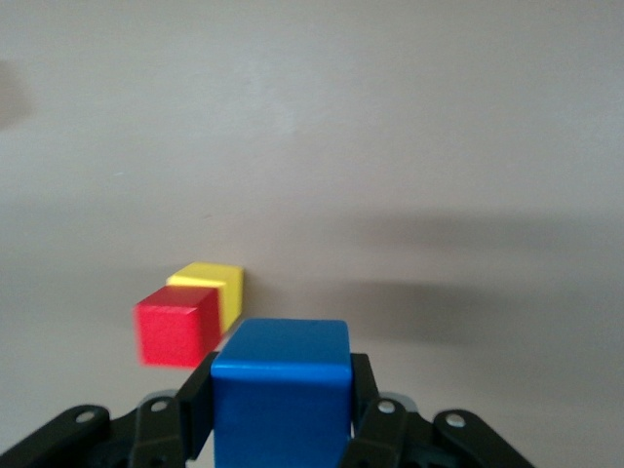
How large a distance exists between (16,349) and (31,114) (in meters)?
0.256

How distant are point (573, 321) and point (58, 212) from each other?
1.627ft

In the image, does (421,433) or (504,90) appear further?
(504,90)

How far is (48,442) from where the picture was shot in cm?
9.7

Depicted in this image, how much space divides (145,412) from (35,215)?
0.360 metres

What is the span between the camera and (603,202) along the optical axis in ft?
1.009

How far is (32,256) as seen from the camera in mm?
387

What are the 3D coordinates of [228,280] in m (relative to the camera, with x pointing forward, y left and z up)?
(0.334, 0.076, -0.040)

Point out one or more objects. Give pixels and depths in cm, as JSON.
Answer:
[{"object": "blue block", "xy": [281, 391], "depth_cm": 13.0}]

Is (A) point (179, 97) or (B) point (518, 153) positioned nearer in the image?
(B) point (518, 153)

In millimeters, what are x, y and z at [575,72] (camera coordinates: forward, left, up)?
(291, -203, 127)

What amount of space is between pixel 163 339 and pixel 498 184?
0.964 ft

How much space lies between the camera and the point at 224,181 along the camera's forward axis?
34.4cm

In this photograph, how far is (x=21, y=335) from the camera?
409 millimetres

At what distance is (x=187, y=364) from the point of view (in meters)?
0.280

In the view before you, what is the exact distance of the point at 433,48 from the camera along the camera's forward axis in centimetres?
30.0

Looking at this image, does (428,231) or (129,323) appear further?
(129,323)

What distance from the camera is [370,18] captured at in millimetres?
301
